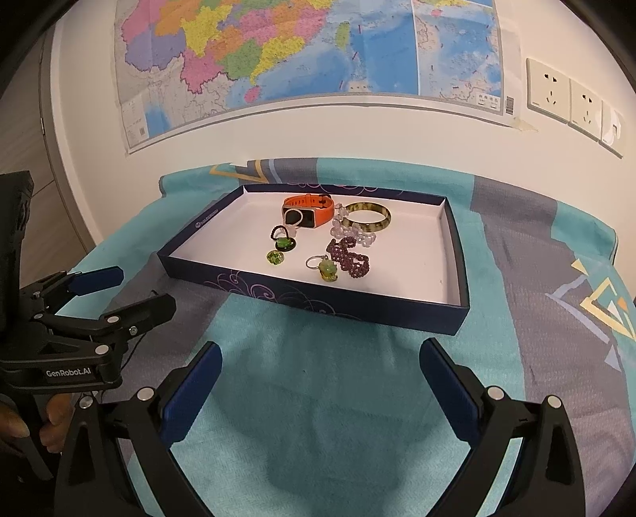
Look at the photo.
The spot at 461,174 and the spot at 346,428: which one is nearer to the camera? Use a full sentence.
Looking at the spot at 461,174 and the spot at 346,428, the camera sits closer to the spot at 346,428.
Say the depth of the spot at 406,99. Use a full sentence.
The range from the camera to the spot at 406,99 is 0.270 m.
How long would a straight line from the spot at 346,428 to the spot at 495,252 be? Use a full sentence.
A string stretched from the spot at 346,428 to the spot at 495,252 would measure 0.238 m.
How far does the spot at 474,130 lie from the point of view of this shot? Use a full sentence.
The range from the camera to the spot at 474,130 is 0.258 m.
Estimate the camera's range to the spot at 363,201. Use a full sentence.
Relative to the camera, the spot at 363,201 sits at a depth of 0.304 m.
